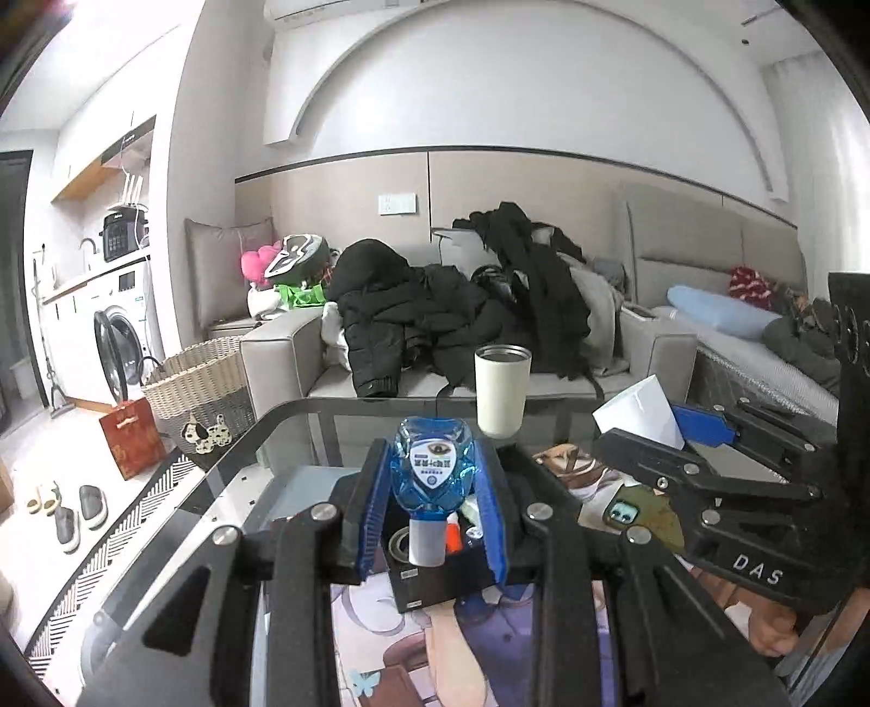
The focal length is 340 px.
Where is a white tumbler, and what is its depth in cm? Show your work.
Location: (502, 389)
Opposite edges: (475, 392), (527, 392)
Span in pixels = 527 - 475 = 52 px
Actual span ≈ 7.8 cm
Distance = focal length * actual span / span in pixels = 340 * 7.8 / 52 = 51.0 cm
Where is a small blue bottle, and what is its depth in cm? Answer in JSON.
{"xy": [433, 468], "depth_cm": 11.2}
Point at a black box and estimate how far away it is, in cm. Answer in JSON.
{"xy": [435, 577], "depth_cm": 21.5}
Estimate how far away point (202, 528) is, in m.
0.311
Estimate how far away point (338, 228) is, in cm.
144.2
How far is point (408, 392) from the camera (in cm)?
86.8
